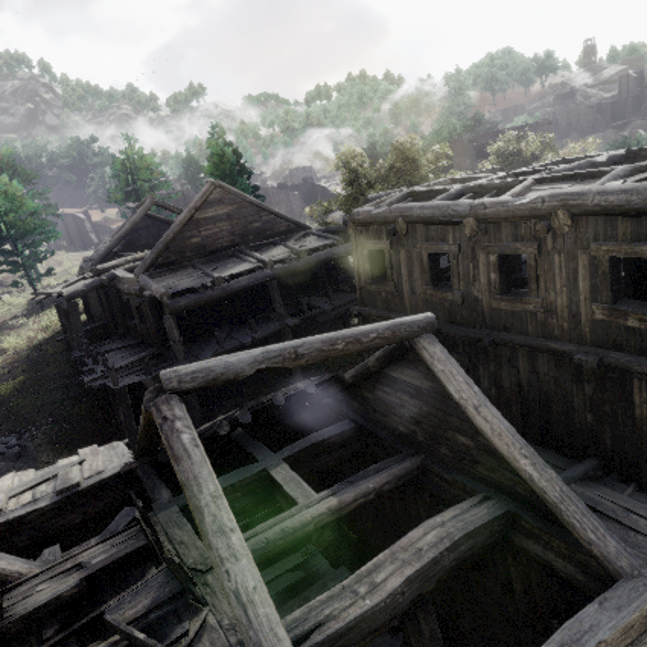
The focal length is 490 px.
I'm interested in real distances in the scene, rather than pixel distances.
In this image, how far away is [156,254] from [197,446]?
15022 mm

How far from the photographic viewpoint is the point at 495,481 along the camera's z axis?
27.2ft

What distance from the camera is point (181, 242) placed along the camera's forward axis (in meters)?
20.9

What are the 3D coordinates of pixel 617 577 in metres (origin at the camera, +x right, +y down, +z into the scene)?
(3.94, 3.40, 6.39)

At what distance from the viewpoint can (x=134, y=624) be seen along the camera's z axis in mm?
6608

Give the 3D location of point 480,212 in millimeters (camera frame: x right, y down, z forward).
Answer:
(3357, -2373, 10217)

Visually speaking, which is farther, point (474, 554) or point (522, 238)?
point (522, 238)

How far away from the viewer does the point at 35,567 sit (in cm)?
823

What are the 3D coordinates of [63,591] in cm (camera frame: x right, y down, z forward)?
(-376, 389, 728)

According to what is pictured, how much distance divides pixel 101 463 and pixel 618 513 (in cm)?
1109

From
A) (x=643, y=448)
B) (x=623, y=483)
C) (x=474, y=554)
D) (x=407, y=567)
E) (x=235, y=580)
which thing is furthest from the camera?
(x=623, y=483)

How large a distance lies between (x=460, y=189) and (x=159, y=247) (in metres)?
12.7

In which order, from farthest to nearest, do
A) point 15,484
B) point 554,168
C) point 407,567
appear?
1. point 554,168
2. point 15,484
3. point 407,567

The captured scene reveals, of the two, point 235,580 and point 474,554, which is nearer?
point 235,580

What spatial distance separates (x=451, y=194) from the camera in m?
13.0

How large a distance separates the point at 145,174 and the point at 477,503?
1734 inches

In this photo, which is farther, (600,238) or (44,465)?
(44,465)

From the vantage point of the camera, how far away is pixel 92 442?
2005cm

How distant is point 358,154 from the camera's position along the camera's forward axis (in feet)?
87.9

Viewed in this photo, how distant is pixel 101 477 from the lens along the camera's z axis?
11270 millimetres

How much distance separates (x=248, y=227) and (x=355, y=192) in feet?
21.6

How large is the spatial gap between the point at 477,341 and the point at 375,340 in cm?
366

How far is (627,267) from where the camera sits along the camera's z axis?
9.95 m
